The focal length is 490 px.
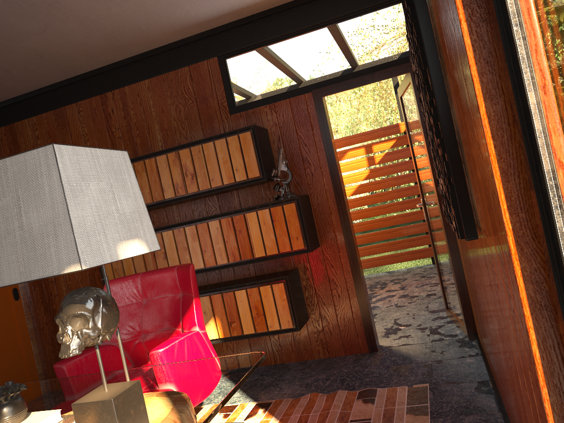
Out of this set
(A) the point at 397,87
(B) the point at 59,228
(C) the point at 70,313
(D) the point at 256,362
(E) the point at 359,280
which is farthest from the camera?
(A) the point at 397,87

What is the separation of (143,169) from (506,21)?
9.80 ft

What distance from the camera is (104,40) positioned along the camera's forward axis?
3.46 meters

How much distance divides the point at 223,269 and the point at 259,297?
525 millimetres

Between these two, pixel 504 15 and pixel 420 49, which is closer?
pixel 504 15

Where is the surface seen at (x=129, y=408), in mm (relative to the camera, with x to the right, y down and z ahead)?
(-377, 487, 1206)

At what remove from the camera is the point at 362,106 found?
1163cm

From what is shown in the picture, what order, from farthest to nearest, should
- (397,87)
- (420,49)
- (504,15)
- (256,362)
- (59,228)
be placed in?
(397,87) → (256,362) → (420,49) → (59,228) → (504,15)

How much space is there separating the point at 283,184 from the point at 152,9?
1426mm

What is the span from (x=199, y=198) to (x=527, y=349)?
2893mm

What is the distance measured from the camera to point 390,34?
11.0ft

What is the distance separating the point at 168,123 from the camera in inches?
151

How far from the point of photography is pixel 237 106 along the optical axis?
3683mm

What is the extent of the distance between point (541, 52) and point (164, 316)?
237 centimetres

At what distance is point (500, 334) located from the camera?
1.63 m

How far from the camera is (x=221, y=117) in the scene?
371 centimetres

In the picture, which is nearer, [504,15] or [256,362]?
[504,15]

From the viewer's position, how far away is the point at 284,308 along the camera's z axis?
3.33m

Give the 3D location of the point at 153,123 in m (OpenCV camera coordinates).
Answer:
(-1.02, -0.70, 3.87)

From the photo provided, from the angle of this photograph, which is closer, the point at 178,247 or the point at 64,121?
the point at 178,247

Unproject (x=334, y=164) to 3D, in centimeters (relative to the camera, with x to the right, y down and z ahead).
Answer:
(37, -33, 349)

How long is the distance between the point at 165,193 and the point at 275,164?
82 cm

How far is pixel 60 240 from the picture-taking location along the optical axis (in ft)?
3.34
